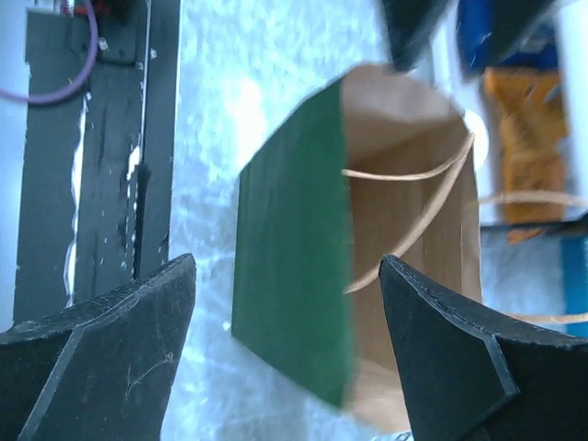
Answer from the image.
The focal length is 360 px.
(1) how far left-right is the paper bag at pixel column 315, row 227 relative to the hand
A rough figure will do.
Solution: Maybe 14mm to the right.
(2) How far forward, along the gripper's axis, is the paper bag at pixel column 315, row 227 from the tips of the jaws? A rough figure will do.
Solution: Approx. 65mm.
